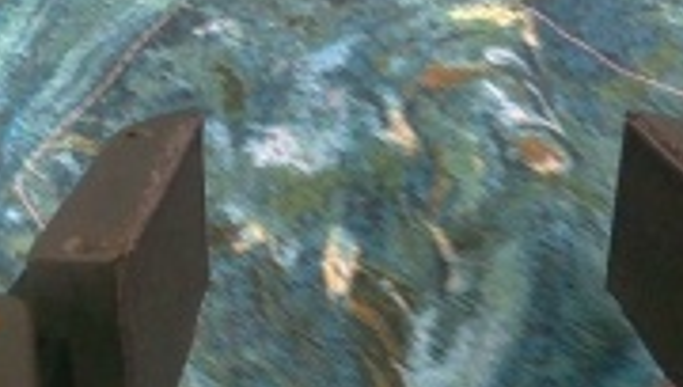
Q1. The spot at pixel x=514, y=130 is how far from the spot at pixel x=248, y=92?
[a] 2.5 cm
[b] 4.7 cm
[c] 1.3 cm
[d] 8.8 cm
A1. b

Q2. From where this photo was taken, how far away is the spot at pixel x=248, y=92?
[a] 31.9 cm
[b] 14.6 cm
A2. b

Q3. Does the spot at pixel x=309, y=278 sit beyond the 30 cm mark from the camera?
[a] No
[b] Yes
A3. a

Q4. Give me the depth of the spot at pixel x=624, y=347.
[a] 12.1 cm
[b] 22.8 cm
[c] 42.7 cm
A4. a

Q5. Work out how far the spot at pixel x=324, y=176 is from the camera's viewpoint.
[a] 13.8 cm
[b] 30.3 cm
[c] 6.3 cm
A5. a

Q6. What's the range from the camera to the spot at pixel x=514, y=130?
[a] 49.6 cm
[b] 32.5 cm
[c] 13.9 cm
[d] 21.3 cm
A6. c

